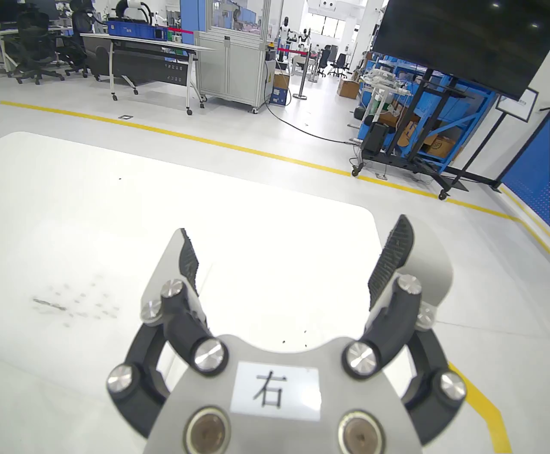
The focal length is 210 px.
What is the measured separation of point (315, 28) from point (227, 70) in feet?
14.30

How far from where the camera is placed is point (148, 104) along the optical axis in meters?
2.69

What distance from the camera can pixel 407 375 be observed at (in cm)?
30.1

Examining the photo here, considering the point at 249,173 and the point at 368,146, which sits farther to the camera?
the point at 368,146

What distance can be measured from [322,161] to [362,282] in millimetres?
2110

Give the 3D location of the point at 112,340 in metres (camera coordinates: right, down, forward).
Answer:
(-0.216, 0.152, 0.239)

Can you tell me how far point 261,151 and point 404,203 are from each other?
153.8cm

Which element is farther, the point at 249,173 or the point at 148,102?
the point at 148,102

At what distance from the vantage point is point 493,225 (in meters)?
2.02

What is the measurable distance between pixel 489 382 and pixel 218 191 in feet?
5.14

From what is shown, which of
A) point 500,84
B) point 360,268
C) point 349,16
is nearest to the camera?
point 360,268

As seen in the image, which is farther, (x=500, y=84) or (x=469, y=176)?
(x=469, y=176)

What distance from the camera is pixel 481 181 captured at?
256.4 centimetres

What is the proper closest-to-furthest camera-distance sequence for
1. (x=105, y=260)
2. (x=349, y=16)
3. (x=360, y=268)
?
1. (x=105, y=260)
2. (x=360, y=268)
3. (x=349, y=16)

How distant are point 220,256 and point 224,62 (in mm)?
3282

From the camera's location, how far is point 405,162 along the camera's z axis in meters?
2.32

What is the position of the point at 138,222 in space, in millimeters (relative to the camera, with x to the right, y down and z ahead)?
(-277, 6, 380)

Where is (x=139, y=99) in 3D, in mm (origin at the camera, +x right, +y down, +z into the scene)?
(-2064, -1737, 2770)

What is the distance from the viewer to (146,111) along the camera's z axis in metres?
2.52

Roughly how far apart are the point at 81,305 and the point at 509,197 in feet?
12.34

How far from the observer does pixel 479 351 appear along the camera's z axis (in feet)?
3.47

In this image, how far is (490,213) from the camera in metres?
2.20

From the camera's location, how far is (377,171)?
92.66 inches
